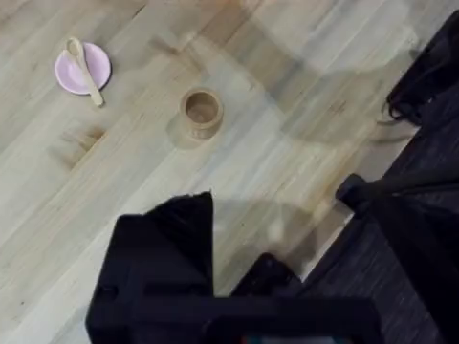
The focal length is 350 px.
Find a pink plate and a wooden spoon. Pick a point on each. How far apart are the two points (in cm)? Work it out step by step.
Pink plate: at (68, 72), depth ≈ 51.2 cm
Wooden spoon: at (75, 46), depth ≈ 51.1 cm
Gap across the image ≈ 3.9 cm
Depth gap = 51.2 - 51.1 = 0.1 cm
Total distance = sqrt(gap across the image^2 + depth gap^2) = sqrt(3.9^2 + 0.1^2) = 3.9 cm
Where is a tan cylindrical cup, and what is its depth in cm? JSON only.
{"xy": [200, 105], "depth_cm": 48.4}
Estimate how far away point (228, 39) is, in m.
0.537
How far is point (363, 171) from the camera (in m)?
0.521
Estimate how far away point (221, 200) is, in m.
0.503
